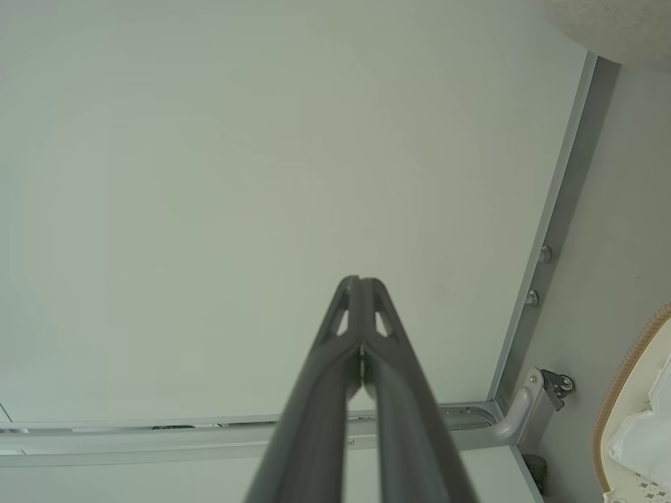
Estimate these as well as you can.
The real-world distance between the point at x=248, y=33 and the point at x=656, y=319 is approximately 61cm.
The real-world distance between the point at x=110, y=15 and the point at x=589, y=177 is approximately 80cm.
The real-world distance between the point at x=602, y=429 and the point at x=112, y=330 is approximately 82cm.
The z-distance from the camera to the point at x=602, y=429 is 44cm.
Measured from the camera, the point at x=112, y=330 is 73cm away.
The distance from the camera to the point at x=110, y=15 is 50cm.
